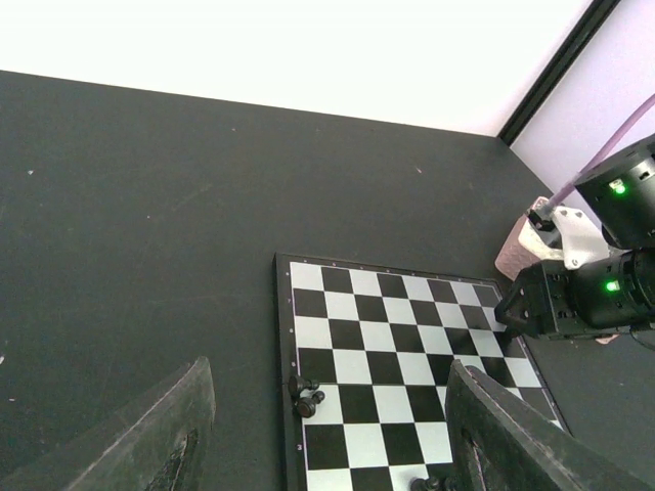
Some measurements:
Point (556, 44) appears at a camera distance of 77.3 centimeters.
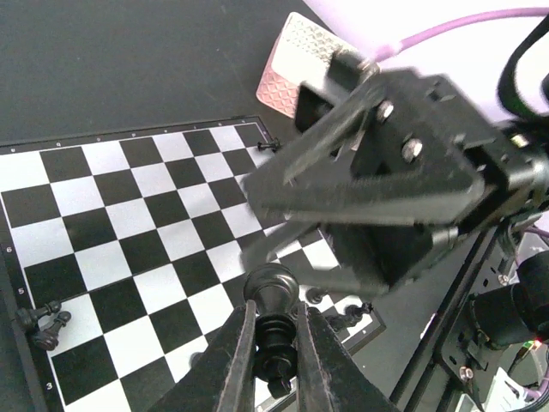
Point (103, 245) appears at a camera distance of 25.8 centimeters.
